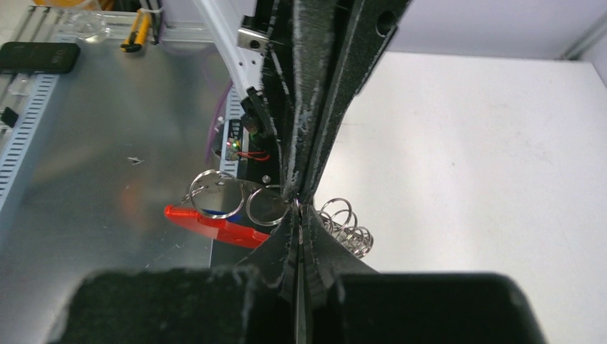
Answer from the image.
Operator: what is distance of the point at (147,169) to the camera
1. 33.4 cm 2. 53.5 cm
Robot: 2. 53.5 cm
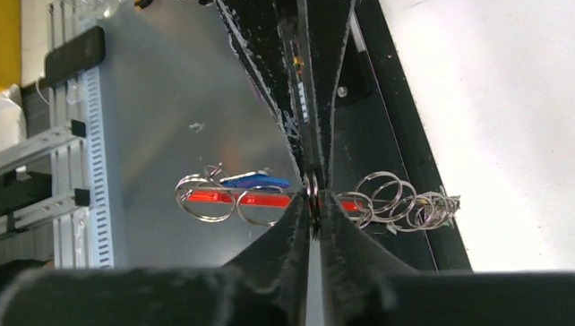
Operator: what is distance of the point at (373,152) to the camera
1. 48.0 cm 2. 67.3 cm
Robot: 1. 48.0 cm
